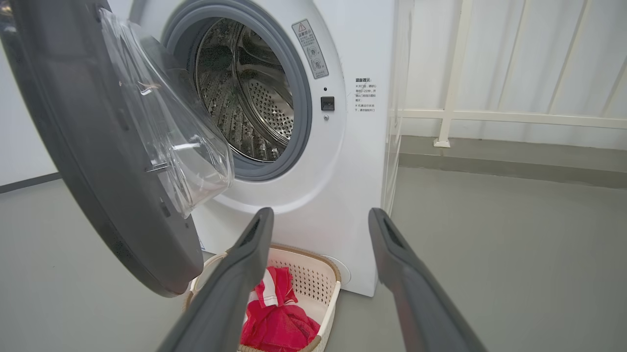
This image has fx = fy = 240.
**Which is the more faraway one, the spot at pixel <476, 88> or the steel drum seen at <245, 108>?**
The spot at pixel <476, 88>.

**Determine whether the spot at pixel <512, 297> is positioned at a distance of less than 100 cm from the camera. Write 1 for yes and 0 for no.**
1

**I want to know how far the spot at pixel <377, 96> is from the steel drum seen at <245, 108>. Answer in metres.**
0.653 m.

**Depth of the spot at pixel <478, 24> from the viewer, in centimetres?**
104.6 cm.

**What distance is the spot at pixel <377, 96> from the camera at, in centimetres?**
34.9 cm.

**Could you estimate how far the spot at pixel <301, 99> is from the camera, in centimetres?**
41.2 cm.

